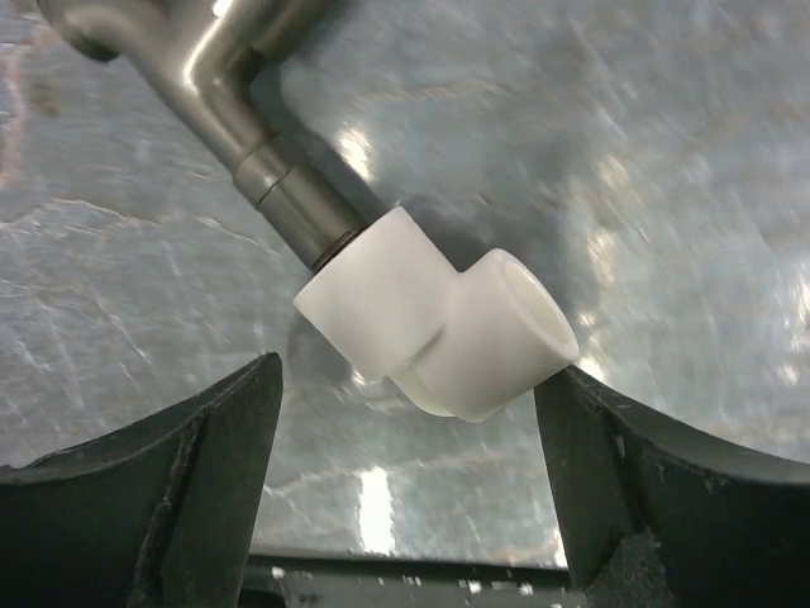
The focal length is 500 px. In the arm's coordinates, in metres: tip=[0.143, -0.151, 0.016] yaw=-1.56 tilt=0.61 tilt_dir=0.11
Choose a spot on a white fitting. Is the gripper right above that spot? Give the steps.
White fitting: at (465, 341)
Where the gripper would land: (406, 367)
Error right in the picture ≈ 0.016 m
Error up in the picture ≈ 0.017 m
Picture right, in the arm's axes = (cos(yaw), sin(yaw)) = (cos(-1.56), sin(-1.56)) = (0.011, -1.000)
Picture up, in the arm's axes = (-sin(yaw), cos(yaw)) = (1.000, 0.011)
Move = error right × picture right + error up × picture up = 0.016 × (0.011, -1.000) + 0.017 × (1.000, 0.011) = (0.017, -0.016) m
New position = tip + move = (0.143, -0.151) + (0.017, -0.016) = (0.160, -0.167) m
Length of the move = √(0.017² + (-0.016)²) = 0.023 m
Lined up (within 0.02 m)? 0.023 ≥ 0.02, so no
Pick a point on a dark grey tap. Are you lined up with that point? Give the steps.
Dark grey tap: at (198, 50)
Where the gripper would land: (406, 367)
Error right in the picture ≈ -0.051 m
Error up in the picture ≈ 0.087 m
Picture right, in the arm's axes = (cos(yaw), sin(yaw)) = (cos(-1.56), sin(-1.56)) = (0.011, -1.000)
Picture up, in the arm's axes = (-sin(yaw), cos(yaw)) = (1.000, 0.011)
Move = error right × picture right + error up × picture up = -0.051 × (0.011, -1.000) + 0.087 × (1.000, 0.011) = (0.086, 0.052) m
New position = tip + move = (0.143, -0.151) + (0.086, 0.052) = (0.229, -0.099) m
Length of the move = √(0.086² + 0.052²) = 0.100 m
Lined up (within 0.02 m)? 0.100 ≥ 0.02, so no
